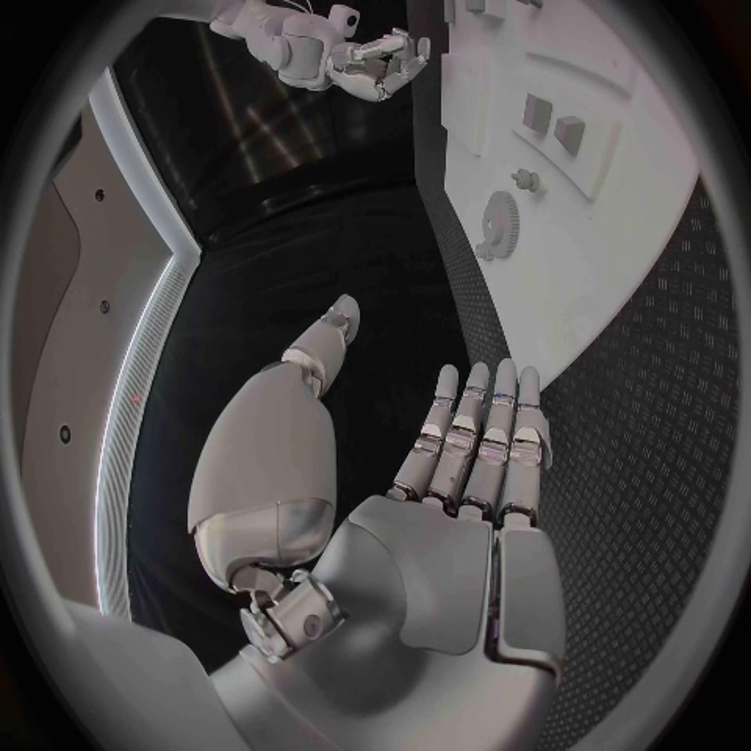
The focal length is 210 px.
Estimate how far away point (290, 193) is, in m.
1.104
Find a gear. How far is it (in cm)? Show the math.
Position in the image: (499, 224)
Edge pixels: (493, 260), (508, 192)
Apparent size = sqrt((508 - 493)^2 + (260 - 192)^2) = 70 px
Real size: about 6.7 cm
Depth = focal length * real size / apparent size = 210 * 6.7 / 70 = 20.1 cm
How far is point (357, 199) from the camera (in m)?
1.135
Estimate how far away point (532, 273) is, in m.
0.167
